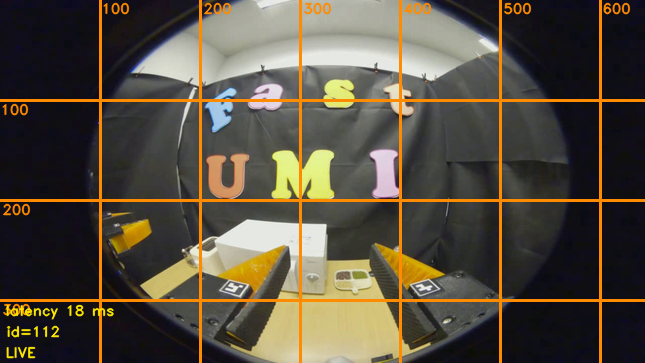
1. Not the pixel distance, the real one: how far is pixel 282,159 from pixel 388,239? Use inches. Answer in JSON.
{"value_in": 33.0}
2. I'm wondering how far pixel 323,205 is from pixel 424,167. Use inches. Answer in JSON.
{"value_in": 26.7}
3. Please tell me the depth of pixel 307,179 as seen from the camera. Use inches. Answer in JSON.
{"value_in": 36.0}
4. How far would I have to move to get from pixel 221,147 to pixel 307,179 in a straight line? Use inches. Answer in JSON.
{"value_in": 24.6}
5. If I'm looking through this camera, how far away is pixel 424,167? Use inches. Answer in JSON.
{"value_in": 33.7}
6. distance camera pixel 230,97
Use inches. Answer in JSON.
{"value_in": 32.5}
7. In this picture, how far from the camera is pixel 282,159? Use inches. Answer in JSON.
{"value_in": 35.4}
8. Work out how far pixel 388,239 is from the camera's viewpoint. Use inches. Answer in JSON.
{"value_in": 35.0}
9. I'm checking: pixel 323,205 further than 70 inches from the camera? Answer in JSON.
{"value": false}
